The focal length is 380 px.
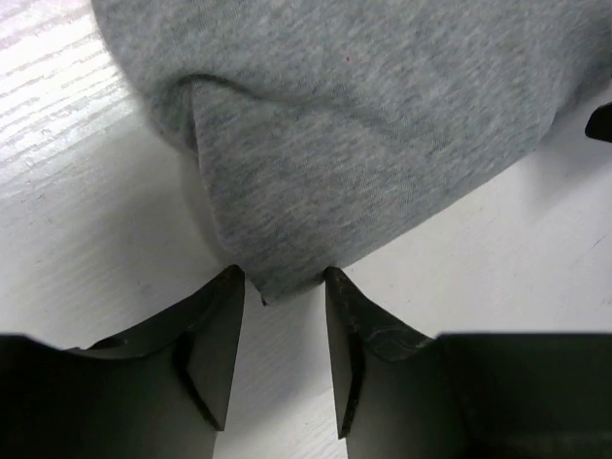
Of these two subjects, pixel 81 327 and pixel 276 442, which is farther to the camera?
pixel 276 442

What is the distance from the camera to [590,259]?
25.4 cm

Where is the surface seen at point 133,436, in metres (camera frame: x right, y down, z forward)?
(-0.027, 0.033, 0.059)

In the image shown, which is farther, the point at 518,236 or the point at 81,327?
the point at 518,236

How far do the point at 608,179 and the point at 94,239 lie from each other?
0.286 meters

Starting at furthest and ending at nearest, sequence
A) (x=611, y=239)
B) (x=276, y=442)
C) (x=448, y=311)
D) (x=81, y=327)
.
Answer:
(x=611, y=239) > (x=448, y=311) > (x=276, y=442) > (x=81, y=327)

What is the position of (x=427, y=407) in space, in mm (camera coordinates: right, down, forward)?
(13, 19, 41)

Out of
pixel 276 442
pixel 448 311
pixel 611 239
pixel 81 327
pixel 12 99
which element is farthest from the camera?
pixel 611 239

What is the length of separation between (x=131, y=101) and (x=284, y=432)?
0.516 ft

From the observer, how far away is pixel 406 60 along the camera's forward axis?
11.7 centimetres

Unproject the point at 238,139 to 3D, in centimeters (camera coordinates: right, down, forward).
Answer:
(-2.0, -2.7, 11.2)

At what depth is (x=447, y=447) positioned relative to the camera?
3.6 cm

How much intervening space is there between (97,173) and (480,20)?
0.434 ft

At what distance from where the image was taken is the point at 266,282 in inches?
5.16

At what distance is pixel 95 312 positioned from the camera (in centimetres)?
13.1

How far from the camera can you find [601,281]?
267 mm

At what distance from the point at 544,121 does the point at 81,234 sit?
17.6 cm

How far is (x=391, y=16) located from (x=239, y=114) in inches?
2.08

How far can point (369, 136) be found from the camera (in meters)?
0.124

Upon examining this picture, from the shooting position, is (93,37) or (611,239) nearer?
(93,37)

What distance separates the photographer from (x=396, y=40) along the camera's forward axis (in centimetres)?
11.4

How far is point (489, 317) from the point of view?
224mm

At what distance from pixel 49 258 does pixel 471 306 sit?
20.3cm
